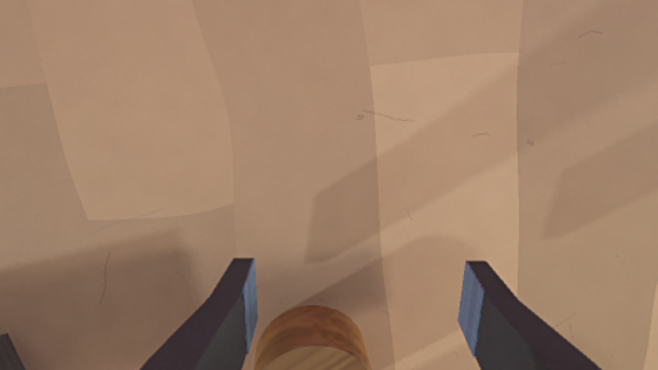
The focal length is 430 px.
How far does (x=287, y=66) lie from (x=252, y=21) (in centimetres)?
1.7

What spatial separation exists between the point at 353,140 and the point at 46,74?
10.0cm

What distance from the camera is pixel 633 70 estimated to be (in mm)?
151

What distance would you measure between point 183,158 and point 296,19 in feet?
0.194

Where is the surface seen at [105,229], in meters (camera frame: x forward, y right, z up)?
(0.151, -0.077, -0.015)

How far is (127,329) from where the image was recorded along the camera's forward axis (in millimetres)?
161

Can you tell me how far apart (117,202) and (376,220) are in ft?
0.295

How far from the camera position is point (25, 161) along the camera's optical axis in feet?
0.469

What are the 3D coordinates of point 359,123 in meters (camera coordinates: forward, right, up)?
(0.148, 0.011, 0.021)

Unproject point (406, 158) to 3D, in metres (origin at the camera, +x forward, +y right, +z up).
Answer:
(0.153, 0.028, 0.009)

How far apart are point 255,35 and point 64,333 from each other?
0.416ft

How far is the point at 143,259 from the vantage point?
15.5 cm

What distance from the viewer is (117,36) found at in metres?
0.136

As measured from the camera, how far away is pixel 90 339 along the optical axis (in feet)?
0.527

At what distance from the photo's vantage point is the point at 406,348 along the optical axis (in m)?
0.173

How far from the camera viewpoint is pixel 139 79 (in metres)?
0.139

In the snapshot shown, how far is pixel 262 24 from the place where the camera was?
138 mm
